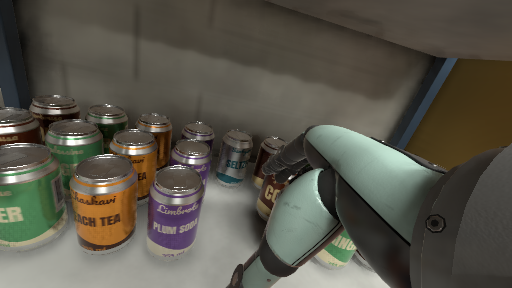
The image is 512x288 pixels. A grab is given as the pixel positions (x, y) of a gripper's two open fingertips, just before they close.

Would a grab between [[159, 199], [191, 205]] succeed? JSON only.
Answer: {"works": false, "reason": "too_narrow"}

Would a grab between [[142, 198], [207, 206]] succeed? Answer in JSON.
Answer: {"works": true}

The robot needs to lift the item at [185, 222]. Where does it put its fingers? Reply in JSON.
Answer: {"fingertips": [[139, 198], [211, 199]]}

